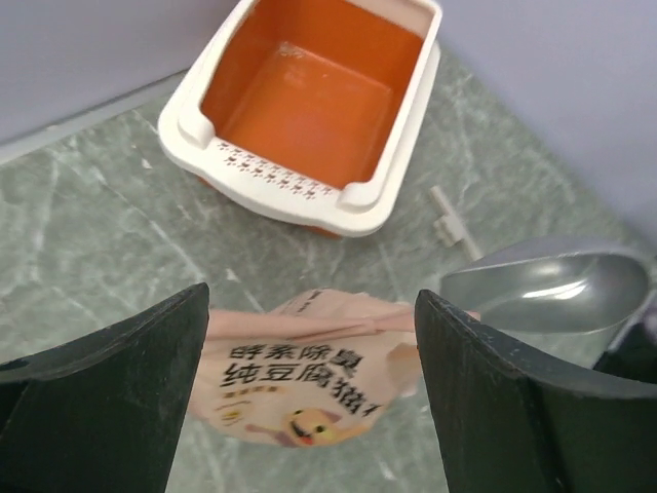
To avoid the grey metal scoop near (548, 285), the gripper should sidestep left.
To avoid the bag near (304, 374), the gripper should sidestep right.
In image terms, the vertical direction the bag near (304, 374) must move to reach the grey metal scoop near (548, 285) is up.
